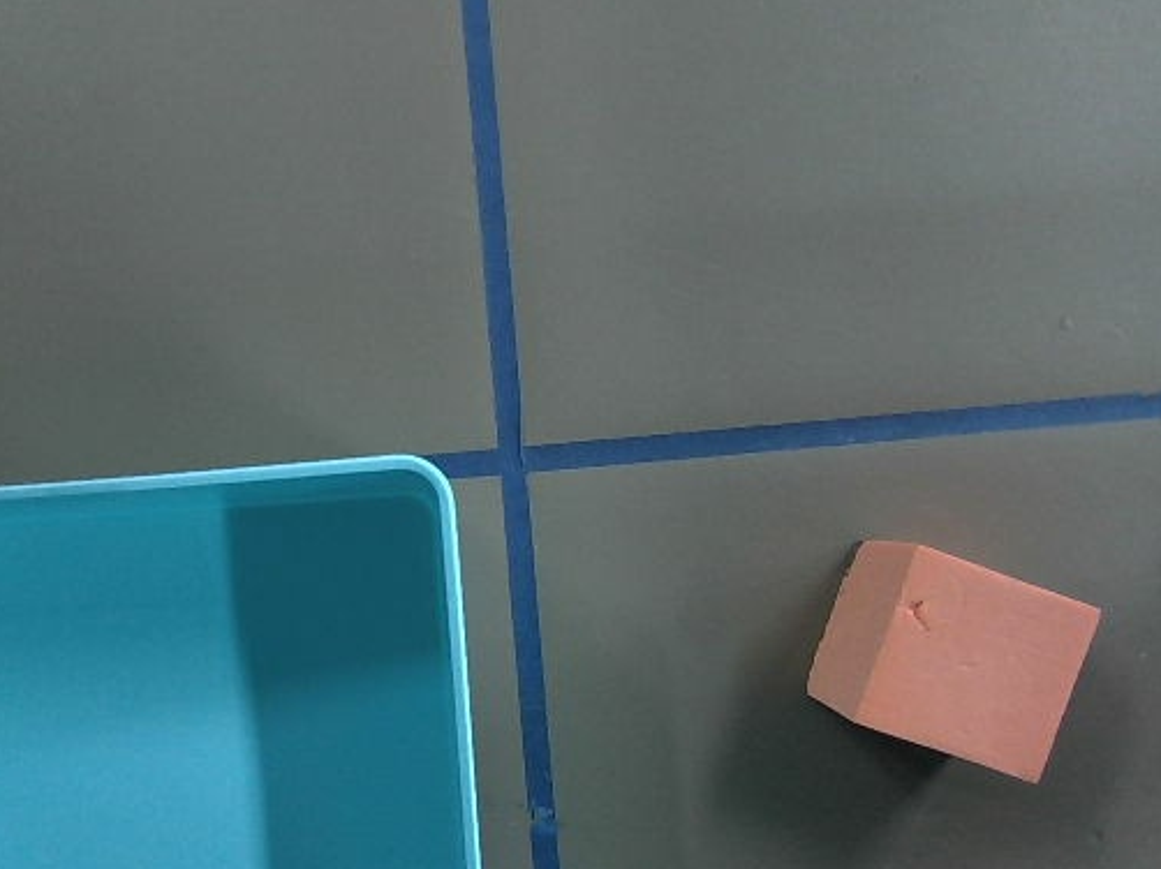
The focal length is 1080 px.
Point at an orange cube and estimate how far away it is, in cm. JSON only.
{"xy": [954, 655], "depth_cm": 34.2}
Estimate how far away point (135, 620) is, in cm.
40.7
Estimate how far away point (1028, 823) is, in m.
0.402
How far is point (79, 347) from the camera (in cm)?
40.5
